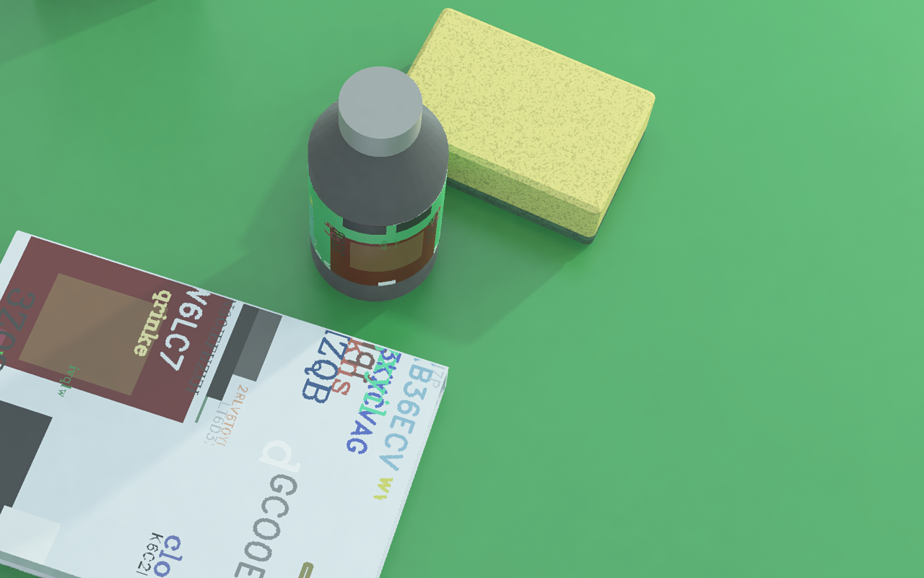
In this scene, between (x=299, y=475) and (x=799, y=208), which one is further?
(x=799, y=208)

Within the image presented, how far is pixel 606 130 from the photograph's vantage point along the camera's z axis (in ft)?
2.402

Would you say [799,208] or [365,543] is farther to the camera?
[799,208]

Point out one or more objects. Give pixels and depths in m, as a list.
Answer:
- bottle (376, 186): 0.651 m

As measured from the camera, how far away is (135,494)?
2.179ft

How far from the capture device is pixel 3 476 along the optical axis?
0.664 metres

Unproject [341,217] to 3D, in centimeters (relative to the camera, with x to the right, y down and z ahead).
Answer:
(-4.5, -2.7, 66.8)

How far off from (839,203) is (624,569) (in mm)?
189

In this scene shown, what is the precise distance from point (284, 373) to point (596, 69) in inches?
7.27

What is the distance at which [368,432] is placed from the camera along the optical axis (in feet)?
2.233

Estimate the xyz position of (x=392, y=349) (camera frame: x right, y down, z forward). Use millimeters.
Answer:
(-27, 23, 697)

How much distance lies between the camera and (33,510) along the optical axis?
65.9cm

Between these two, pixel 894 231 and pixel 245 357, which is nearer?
pixel 245 357

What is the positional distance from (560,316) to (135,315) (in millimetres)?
170

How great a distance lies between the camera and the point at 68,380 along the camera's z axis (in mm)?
682

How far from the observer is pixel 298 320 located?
70.0 cm

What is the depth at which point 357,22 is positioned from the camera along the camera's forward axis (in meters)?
0.784

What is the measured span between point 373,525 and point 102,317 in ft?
0.441
